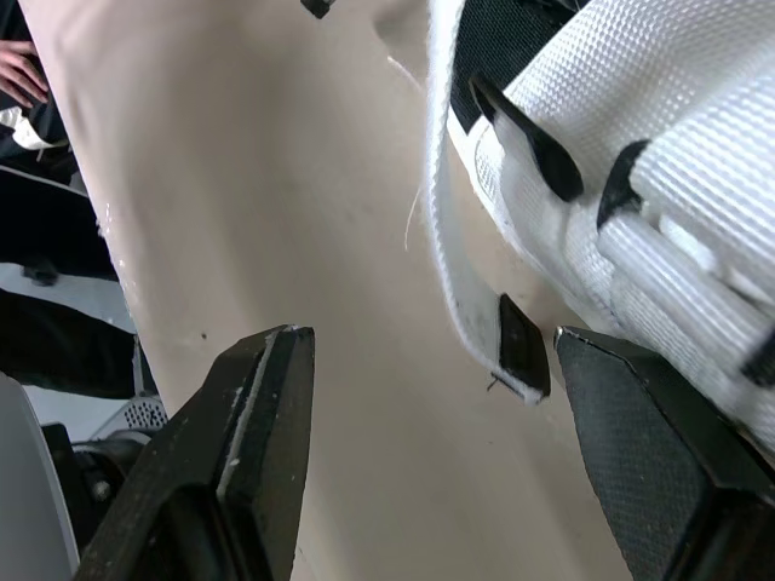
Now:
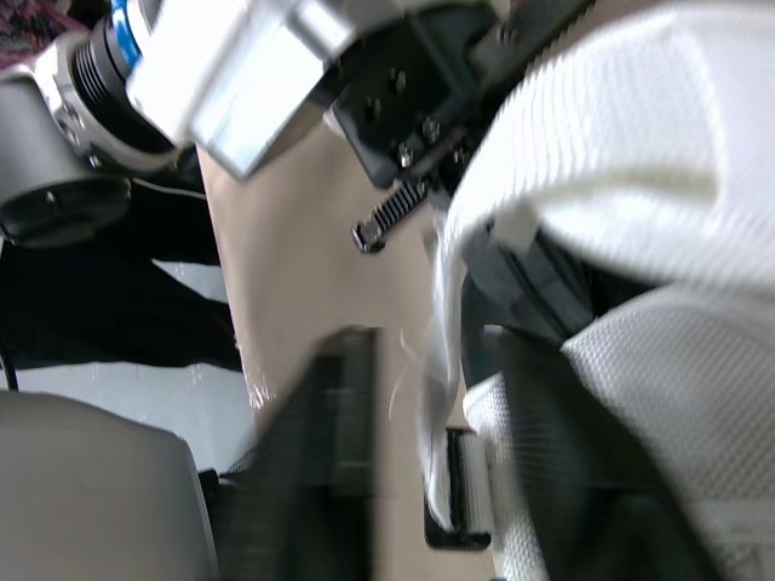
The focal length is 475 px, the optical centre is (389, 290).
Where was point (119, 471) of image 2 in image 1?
out of view
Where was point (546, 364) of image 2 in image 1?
on the gripper
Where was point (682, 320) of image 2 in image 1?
out of view
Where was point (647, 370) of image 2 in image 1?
out of view
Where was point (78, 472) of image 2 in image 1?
out of view
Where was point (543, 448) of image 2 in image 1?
on the gripper
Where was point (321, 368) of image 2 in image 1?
on the gripper
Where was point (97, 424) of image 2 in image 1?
out of view
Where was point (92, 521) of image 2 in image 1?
out of view
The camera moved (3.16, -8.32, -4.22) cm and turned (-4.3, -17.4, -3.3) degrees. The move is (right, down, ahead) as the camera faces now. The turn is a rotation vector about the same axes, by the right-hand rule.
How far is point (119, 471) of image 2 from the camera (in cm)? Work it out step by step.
In image 1: out of view, so can't triangulate
Estimated depth ~ 24.8 cm
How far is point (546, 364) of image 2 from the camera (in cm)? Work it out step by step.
In image 1: it moves with the camera, so can't triangulate
Estimated depth ~ 7.8 cm
